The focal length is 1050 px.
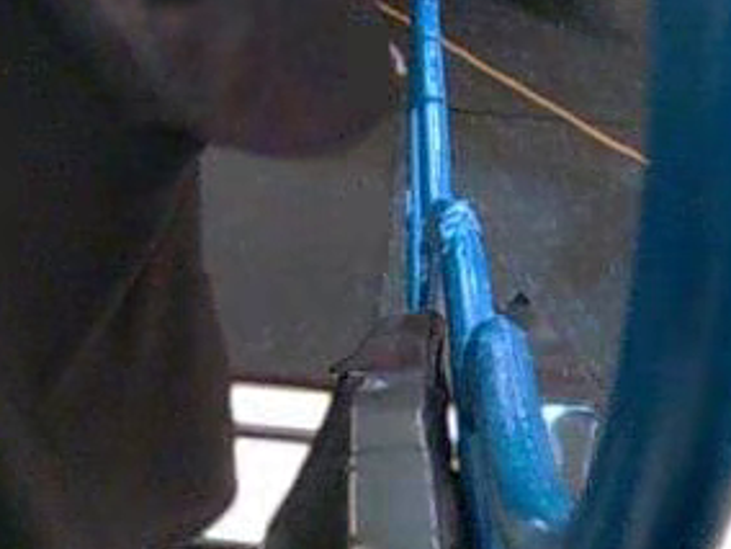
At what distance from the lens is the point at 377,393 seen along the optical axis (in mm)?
79

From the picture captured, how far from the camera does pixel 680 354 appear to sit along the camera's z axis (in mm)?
65

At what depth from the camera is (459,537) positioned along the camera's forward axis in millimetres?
73

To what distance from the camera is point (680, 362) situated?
6.5 cm

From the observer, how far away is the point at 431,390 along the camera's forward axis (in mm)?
83

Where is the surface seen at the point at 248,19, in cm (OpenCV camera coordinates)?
(-4.4, -9.5, 38.3)

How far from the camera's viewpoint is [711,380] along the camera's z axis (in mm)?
65

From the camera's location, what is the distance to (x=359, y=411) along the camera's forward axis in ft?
0.252

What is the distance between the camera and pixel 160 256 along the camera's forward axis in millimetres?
494

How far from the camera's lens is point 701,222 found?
66 mm
